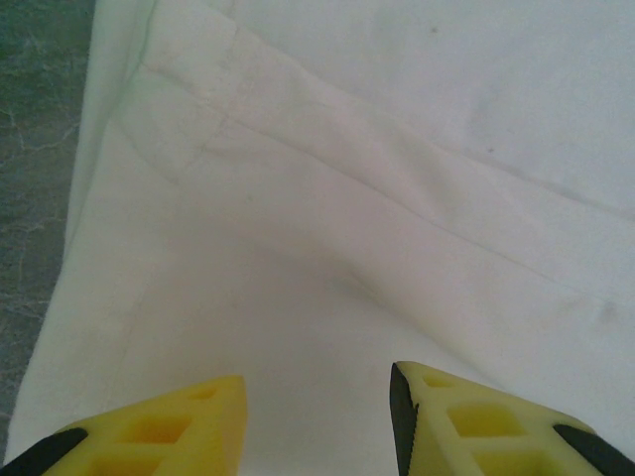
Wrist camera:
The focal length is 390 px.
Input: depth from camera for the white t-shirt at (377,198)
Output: About 11 cm.
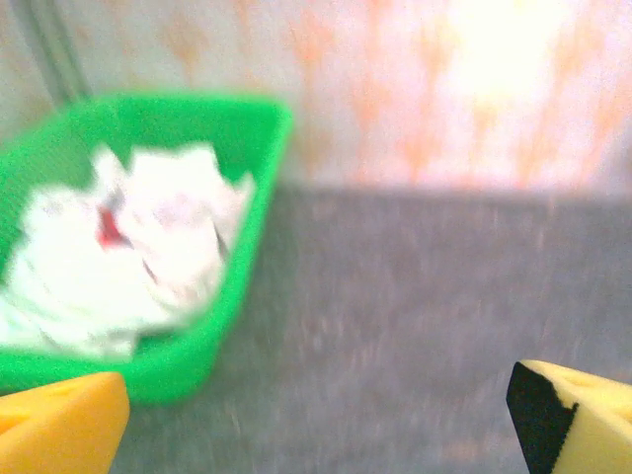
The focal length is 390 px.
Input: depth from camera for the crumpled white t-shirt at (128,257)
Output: About 34 cm.
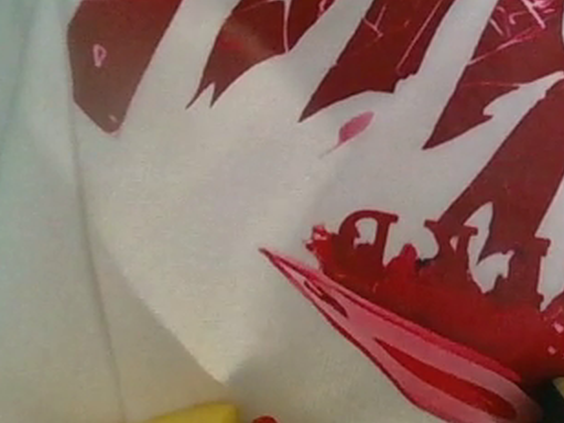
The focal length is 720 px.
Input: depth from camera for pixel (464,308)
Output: About 9 cm.
